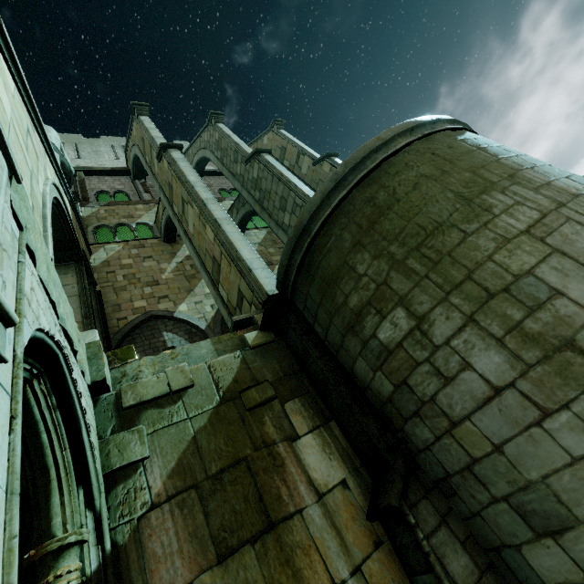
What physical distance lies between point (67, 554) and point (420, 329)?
4554 millimetres

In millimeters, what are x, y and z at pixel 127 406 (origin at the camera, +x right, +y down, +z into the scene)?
(-2523, 1754, 4473)

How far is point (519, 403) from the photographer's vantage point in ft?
10.1

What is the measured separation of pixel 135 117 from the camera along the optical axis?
15867 millimetres

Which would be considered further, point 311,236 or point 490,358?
point 311,236

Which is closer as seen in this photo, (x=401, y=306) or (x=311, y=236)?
(x=401, y=306)

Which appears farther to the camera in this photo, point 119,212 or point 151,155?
point 119,212

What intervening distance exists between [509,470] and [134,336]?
12064mm

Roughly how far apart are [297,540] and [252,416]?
5.70 ft

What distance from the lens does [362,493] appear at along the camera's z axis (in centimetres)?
439

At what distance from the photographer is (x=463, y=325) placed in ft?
11.6

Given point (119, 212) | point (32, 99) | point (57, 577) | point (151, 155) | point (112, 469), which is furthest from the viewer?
point (119, 212)

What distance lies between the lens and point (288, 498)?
4.12 metres

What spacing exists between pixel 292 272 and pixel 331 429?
2.92 m

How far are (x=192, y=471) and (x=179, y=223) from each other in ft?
32.7

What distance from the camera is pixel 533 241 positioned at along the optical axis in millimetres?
3463

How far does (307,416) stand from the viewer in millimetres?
5086

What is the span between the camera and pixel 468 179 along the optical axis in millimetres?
4199

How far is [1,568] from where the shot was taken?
1142 mm

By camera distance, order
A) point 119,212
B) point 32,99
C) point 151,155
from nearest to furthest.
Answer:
point 32,99
point 151,155
point 119,212

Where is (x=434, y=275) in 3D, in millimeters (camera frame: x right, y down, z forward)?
(1882, -222, 3848)

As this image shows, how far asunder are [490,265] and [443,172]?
170 cm

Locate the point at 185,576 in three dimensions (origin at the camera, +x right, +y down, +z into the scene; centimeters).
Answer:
(-122, 326, 335)
